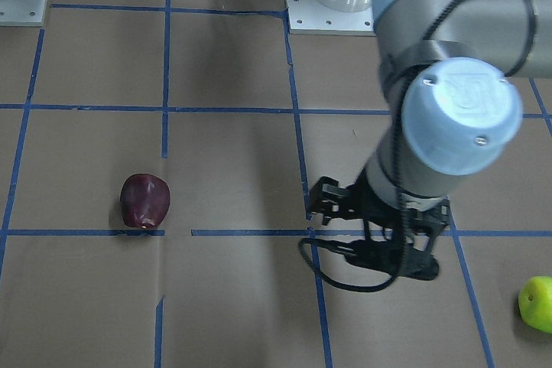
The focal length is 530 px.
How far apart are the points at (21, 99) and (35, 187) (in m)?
0.181
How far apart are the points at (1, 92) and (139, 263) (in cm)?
42.2
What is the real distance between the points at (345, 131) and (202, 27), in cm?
35.5
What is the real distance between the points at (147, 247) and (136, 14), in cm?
50.1
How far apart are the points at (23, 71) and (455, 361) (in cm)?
86.9
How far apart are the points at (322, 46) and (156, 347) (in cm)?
65.0
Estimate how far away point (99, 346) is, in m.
0.765
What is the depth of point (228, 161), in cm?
92.4
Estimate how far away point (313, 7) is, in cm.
109.8
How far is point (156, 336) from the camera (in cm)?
77.1
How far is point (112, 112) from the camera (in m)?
0.961
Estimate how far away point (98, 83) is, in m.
0.992
